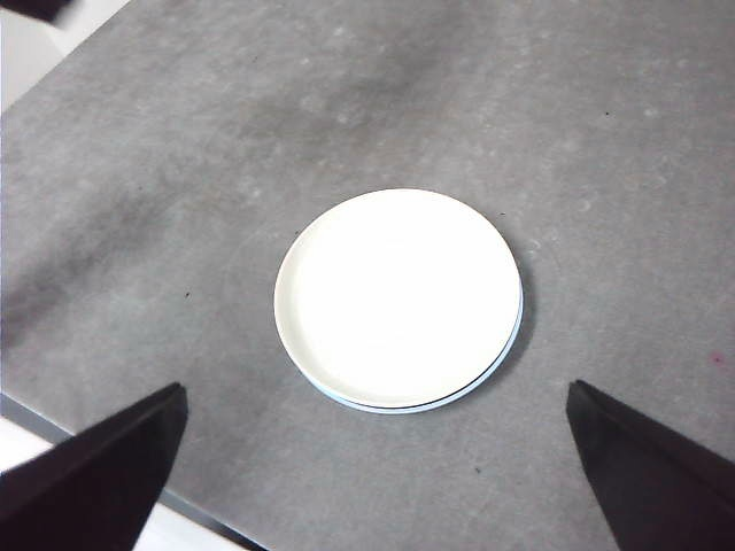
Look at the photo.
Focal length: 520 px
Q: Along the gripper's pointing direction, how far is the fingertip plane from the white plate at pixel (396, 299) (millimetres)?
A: Around 311 millimetres.
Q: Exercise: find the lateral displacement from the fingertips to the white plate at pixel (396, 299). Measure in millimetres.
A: Right: 17 millimetres.
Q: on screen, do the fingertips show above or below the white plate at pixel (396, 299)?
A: Below.
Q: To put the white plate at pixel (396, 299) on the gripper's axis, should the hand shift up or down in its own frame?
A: Down.
